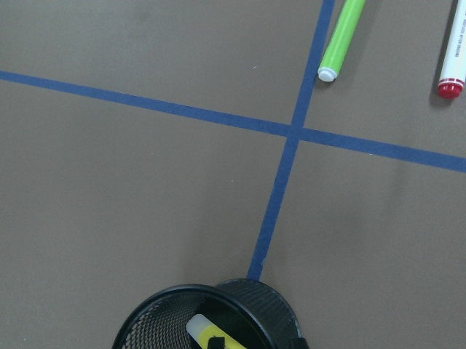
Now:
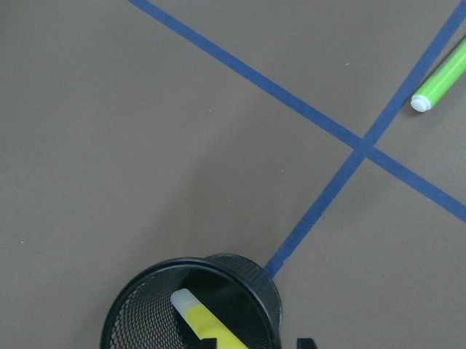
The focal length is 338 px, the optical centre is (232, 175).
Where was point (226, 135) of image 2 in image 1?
[173, 170]
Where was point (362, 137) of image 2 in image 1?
[290, 123]
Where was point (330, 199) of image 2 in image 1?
[282, 190]
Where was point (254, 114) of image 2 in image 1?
[191, 142]
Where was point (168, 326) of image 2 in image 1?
out of view
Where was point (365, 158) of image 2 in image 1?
[300, 141]
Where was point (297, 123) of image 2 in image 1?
[230, 135]
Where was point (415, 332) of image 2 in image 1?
[408, 284]
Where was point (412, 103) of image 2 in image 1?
[320, 76]
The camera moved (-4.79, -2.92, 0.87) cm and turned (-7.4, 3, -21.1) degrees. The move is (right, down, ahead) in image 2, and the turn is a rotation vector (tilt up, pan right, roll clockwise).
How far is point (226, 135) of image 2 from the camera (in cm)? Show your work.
Match in image 1: (173, 170)
Lens distortion: small
With the camera's turn undone = (173, 170) rotated by (7.4, -3, 21.1) degrees = (168, 102)
Parallax in x = 168 − 226 = -58 px
Pixels from centre = 168 − 232 = -64 px
Depth = (focal length × move right − pixels from centre × move ahead) / parallax = (338 × (-4.79) − (-64) × 0.87) / (-58) = (-1619.02 − (-55.68)) / (-58) = -1563.34 / (-58) = 27.0 cm
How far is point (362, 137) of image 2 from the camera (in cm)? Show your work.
Match in image 1: (290, 123)
Lens distortion: small
With the camera's turn undone = (290, 123) rotated by (7.4, -3, 21.1) degrees = (297, 101)
Parallax in x = 297 − 362 = -65 px
Pixels from centre = 297 − 232 = 65 px
Depth = (focal length × move right − pixels from centre × move ahead) / parallax = (338 × (-4.79) − 65 × 0.87) / (-65) = (-1619.02 − 56.55) / (-65) = -1675.57 / (-65) = 25.8 cm
